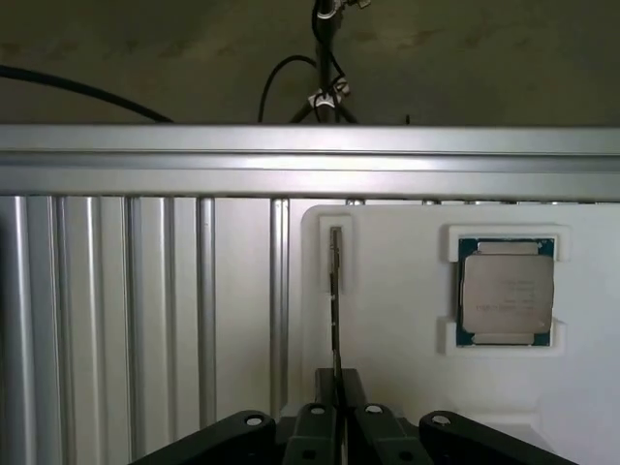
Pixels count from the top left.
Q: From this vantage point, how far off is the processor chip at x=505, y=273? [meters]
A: About 0.181 meters.
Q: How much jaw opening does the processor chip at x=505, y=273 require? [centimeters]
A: 4.4 centimeters or so.
